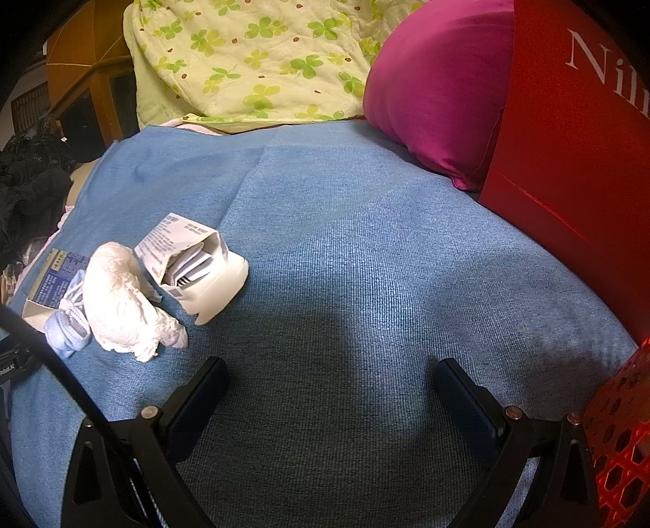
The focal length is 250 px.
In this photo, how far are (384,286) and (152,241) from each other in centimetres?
14.8

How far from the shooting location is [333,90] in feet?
1.701

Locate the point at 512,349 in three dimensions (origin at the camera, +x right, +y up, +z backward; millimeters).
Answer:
(96, -34, -102)

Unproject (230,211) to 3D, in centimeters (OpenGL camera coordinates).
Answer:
(-8.1, 6.1, -18.8)

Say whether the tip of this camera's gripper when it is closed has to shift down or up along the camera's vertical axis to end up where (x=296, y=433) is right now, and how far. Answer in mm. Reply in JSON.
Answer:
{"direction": "down", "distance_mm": 22}

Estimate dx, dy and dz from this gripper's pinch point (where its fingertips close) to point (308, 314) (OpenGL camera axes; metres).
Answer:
(-0.012, 0.022, 0.007)

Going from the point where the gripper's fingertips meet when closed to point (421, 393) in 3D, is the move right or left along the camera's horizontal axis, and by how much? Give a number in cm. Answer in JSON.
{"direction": "right", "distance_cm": 3.8}

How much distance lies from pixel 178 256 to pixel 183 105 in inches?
33.37

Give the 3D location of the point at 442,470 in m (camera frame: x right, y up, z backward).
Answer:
(0.044, -0.073, -0.071)

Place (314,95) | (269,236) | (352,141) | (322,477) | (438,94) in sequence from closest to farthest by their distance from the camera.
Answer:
(322,477)
(269,236)
(438,94)
(352,141)
(314,95)

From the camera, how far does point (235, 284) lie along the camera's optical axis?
11.4 cm

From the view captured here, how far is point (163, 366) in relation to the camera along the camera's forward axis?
102 millimetres

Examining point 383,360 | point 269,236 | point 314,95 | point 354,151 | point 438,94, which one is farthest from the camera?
point 314,95

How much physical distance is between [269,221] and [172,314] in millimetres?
94

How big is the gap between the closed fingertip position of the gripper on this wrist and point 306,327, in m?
0.023

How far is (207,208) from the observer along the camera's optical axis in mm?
201

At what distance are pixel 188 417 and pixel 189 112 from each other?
870mm

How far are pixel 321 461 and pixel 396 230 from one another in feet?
0.471

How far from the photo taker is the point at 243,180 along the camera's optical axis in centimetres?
22.9

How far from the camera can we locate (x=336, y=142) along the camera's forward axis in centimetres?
31.6

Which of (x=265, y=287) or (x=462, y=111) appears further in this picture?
(x=462, y=111)

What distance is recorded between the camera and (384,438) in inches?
3.29

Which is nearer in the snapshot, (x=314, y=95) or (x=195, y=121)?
(x=195, y=121)

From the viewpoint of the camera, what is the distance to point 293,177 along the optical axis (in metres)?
0.223

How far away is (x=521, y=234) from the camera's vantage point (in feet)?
0.537

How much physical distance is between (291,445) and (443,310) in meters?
0.098

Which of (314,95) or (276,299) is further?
(314,95)
